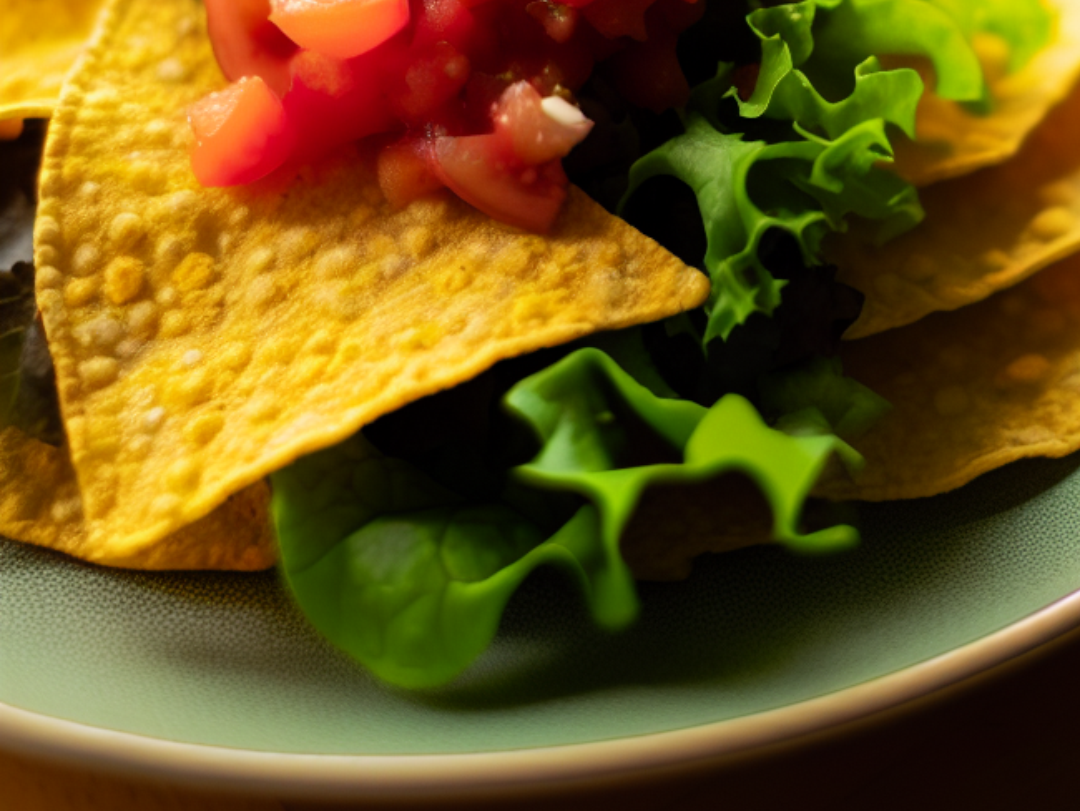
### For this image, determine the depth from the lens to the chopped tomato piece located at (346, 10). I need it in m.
0.328 meters

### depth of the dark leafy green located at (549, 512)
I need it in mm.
310 millimeters

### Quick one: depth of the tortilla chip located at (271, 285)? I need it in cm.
32.3 centimeters

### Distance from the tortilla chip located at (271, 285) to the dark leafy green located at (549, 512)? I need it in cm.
4.8 centimeters

